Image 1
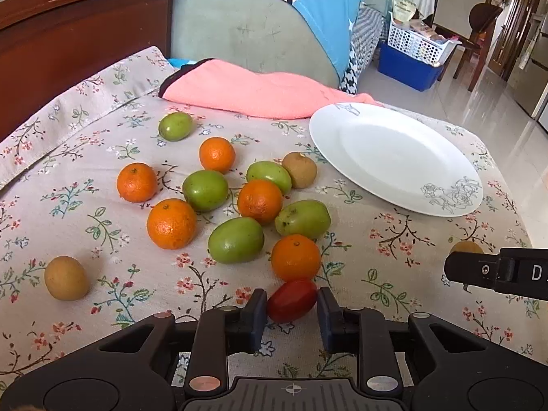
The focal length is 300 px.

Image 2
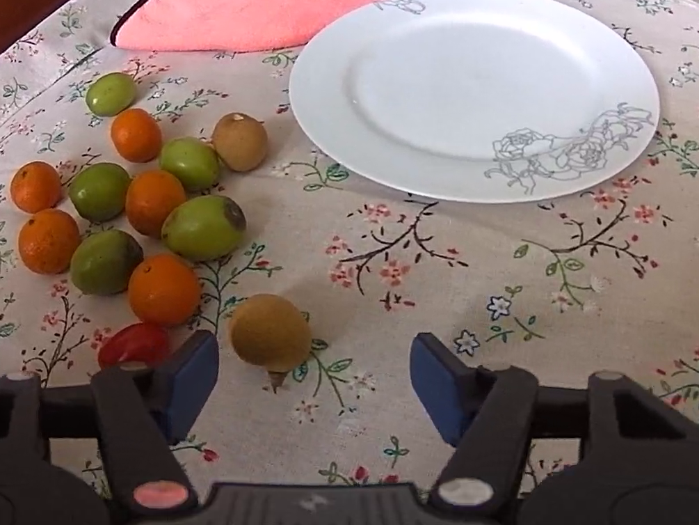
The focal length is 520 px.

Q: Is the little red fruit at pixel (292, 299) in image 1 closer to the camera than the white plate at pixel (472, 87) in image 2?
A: yes
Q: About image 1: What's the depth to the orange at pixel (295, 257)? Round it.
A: approximately 0.18 metres
